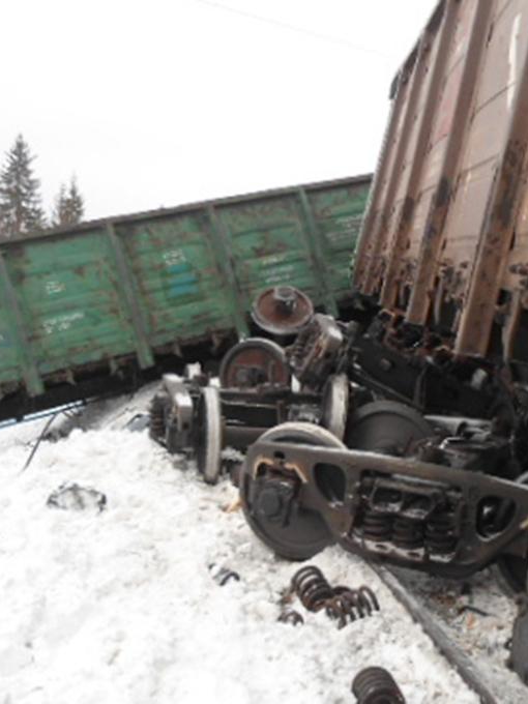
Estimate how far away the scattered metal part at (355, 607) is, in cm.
417.2
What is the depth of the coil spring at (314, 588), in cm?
434.8
